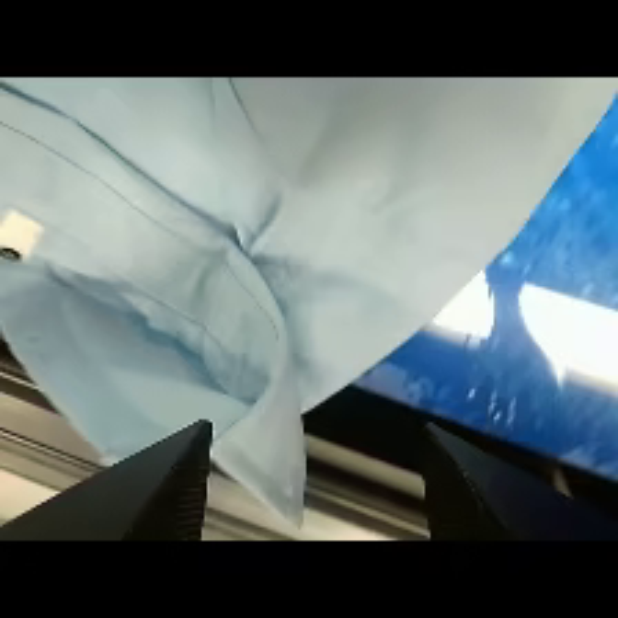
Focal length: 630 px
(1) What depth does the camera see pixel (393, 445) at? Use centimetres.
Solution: 32.1 cm.
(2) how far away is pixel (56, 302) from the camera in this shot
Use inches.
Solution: 12.4 in.
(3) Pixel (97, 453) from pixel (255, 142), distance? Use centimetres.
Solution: 19.2 cm.
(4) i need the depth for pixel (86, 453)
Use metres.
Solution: 0.354 m.
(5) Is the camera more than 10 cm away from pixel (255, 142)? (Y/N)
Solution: Y.
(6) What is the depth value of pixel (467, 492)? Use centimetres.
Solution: 13.3 cm.
